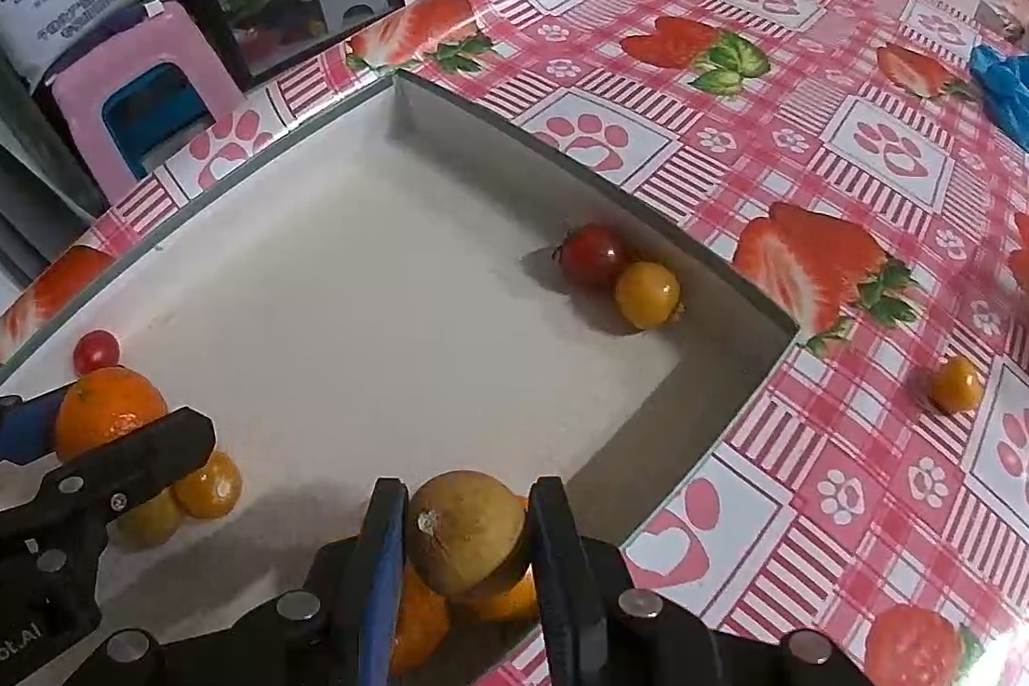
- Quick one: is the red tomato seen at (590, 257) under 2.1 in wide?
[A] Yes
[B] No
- [A] Yes
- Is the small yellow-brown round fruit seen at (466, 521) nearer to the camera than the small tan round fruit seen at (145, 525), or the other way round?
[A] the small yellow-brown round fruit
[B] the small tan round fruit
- [A] the small yellow-brown round fruit
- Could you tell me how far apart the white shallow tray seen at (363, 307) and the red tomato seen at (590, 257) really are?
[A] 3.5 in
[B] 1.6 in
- [A] 3.5 in
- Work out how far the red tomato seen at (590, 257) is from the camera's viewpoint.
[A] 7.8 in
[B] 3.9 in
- [A] 7.8 in
